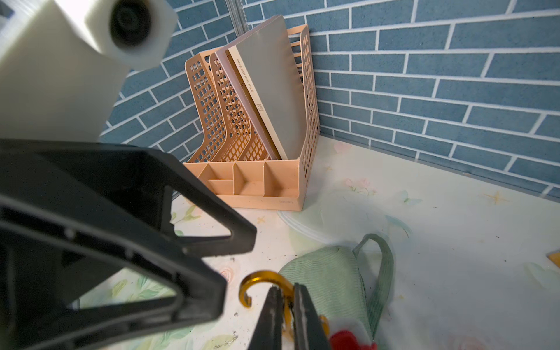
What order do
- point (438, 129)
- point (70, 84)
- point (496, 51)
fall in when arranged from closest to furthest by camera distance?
point (70, 84), point (496, 51), point (438, 129)

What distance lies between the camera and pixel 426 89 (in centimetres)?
40.2

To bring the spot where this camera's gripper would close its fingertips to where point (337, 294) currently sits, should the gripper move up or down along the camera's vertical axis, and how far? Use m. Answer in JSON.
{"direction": "down", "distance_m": 0.109}

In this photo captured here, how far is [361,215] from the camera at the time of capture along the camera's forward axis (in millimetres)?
411

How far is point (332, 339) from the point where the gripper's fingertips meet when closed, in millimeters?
216

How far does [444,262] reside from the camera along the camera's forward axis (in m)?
0.32

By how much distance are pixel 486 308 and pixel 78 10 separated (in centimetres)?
45.5

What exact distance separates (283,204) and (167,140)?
1.401ft

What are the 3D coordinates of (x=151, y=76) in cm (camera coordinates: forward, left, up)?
(52.3, 34.9, 26.1)

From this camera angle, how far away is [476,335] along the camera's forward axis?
0.26 m

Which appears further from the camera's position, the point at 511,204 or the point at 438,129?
the point at 438,129

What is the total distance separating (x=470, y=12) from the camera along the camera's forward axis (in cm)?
30.4

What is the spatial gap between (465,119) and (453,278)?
0.934ft

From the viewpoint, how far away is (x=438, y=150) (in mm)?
455

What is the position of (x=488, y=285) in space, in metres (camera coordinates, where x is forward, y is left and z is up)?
(0.288, -0.303, -0.143)

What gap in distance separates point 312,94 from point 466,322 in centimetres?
51.7

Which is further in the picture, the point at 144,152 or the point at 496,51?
the point at 496,51

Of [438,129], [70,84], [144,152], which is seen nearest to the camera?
[70,84]

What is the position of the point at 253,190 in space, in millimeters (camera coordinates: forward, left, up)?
(497, 75, -21)

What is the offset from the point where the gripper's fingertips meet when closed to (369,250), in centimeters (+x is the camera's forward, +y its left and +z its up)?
(26.5, -15.9, -6.7)

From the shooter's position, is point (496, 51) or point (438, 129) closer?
point (496, 51)

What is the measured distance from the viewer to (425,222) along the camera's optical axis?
37.3cm

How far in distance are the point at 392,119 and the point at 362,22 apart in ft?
0.70

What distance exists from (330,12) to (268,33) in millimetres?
158

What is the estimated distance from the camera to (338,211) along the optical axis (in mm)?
433

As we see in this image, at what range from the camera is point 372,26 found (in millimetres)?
400

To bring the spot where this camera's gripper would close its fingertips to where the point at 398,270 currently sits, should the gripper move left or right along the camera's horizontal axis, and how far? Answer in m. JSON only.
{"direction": "right", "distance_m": 0.192}
